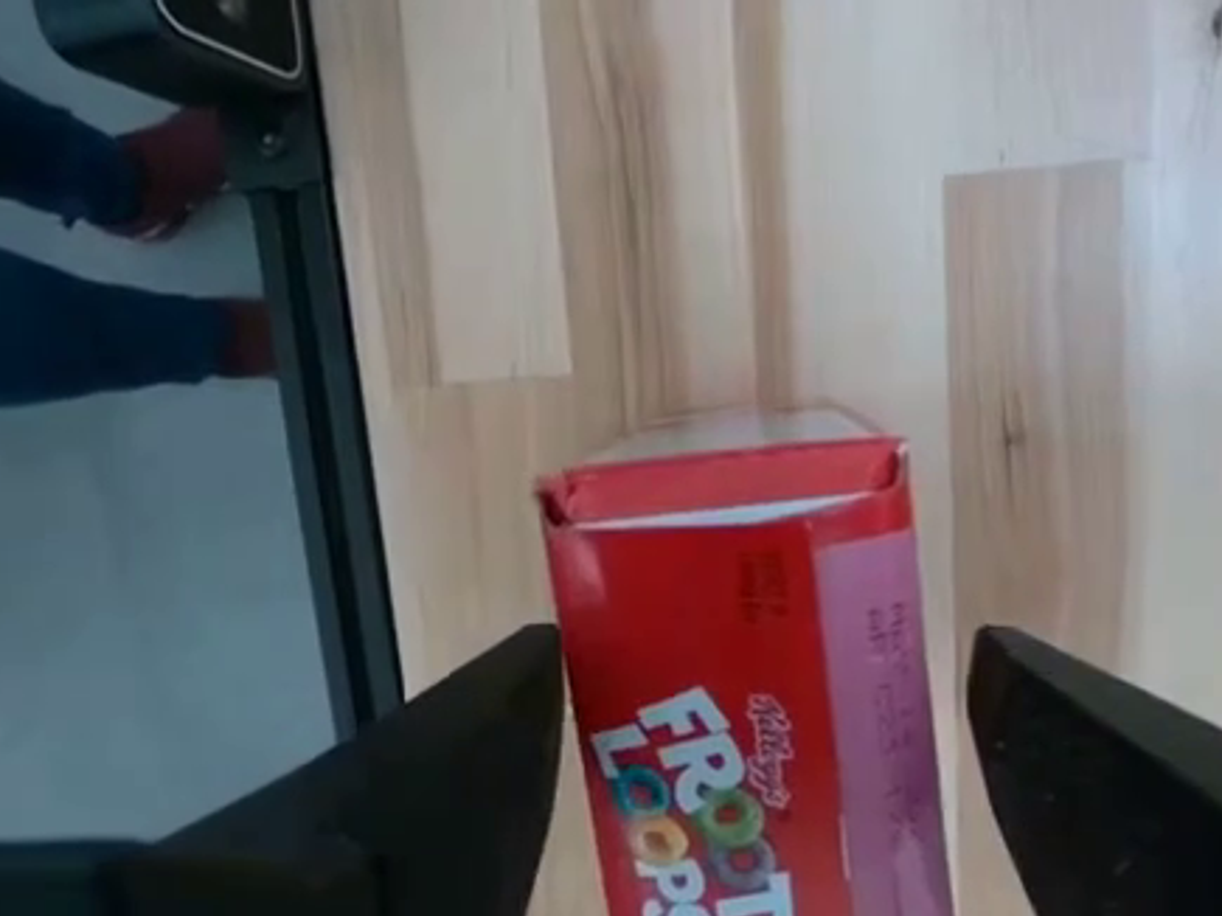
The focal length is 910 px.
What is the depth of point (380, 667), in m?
0.240
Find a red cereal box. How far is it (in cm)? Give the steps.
Pixel: (734, 552)
Edges: (580, 741), (929, 703)
Span in pixels = √((929 - 580)² + (741 - 703)²) = 351 px
Physical span ≈ 3.9 cm
Depth = focal length × physical span / span in pixels = 910 × 3.9 / 351 = 10.1 cm
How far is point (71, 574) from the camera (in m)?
1.100
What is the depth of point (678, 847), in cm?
10.0
